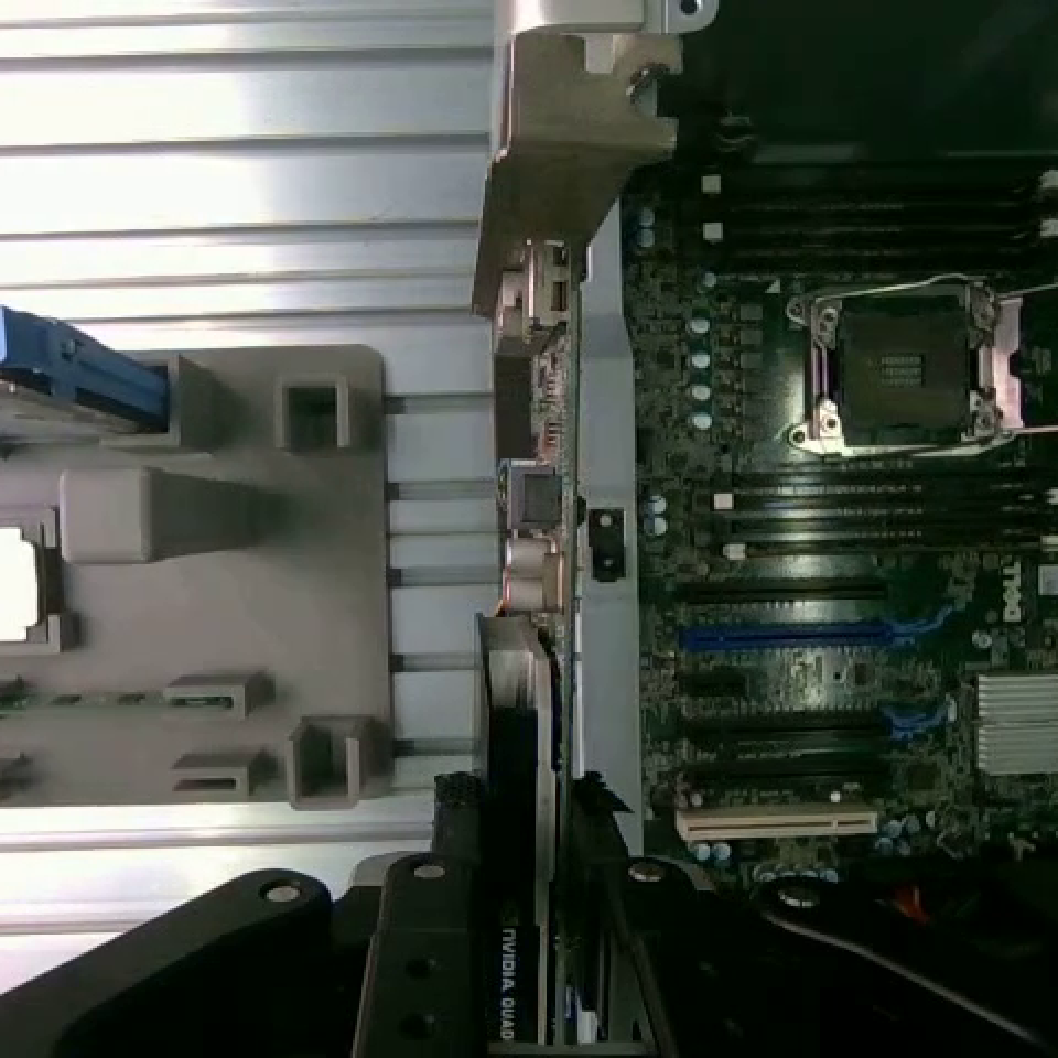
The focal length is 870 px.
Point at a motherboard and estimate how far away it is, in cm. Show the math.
Pixel: (913, 452)
Edge pixels: (905, 168), (905, 856)
Apparent size = 856 − 168 = 688 px
True size ≈ 30.2 cm
Depth = focal length × true size ÷ apparent size = 870 × 30.2 ÷ 688 = 38.2 cm
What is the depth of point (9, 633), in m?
0.381
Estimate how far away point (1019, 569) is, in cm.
38.6
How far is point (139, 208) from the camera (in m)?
0.397
